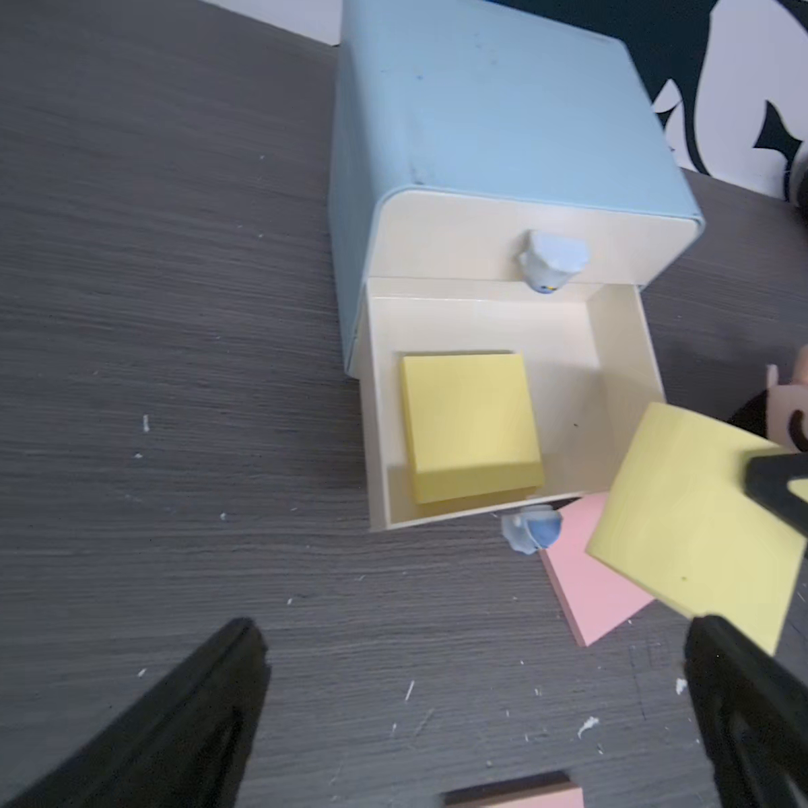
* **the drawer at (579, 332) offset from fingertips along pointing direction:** 9.1 in
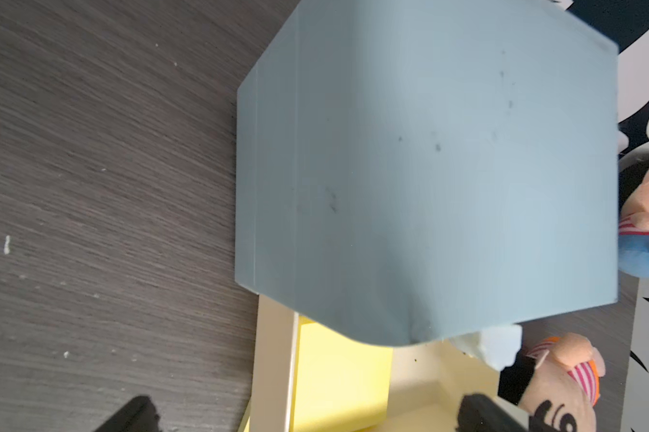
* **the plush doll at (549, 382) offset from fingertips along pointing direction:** 5.9 in
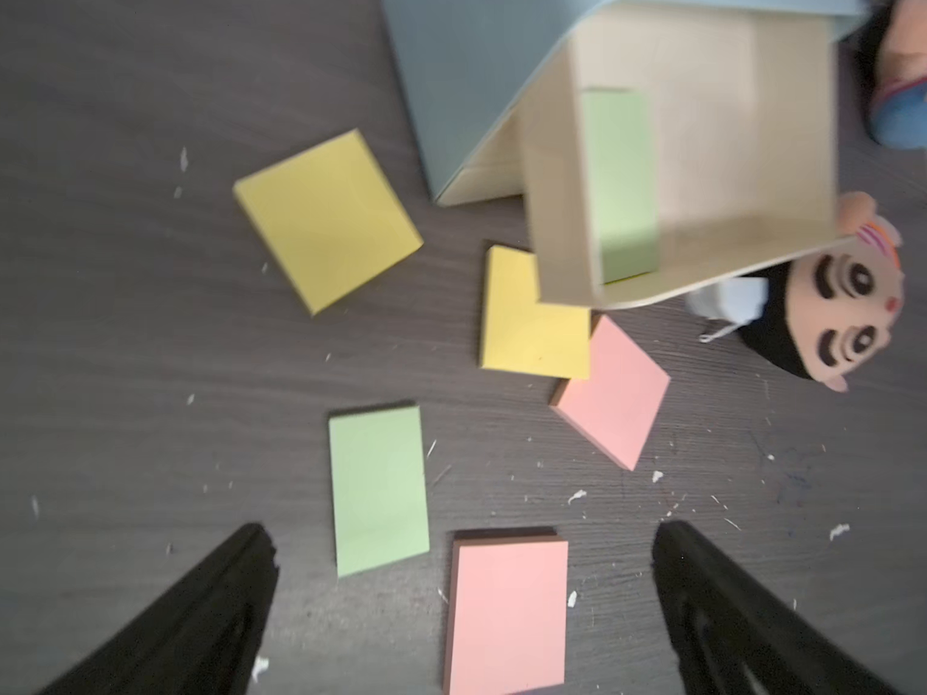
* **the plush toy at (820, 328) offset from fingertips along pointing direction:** 8.0 in
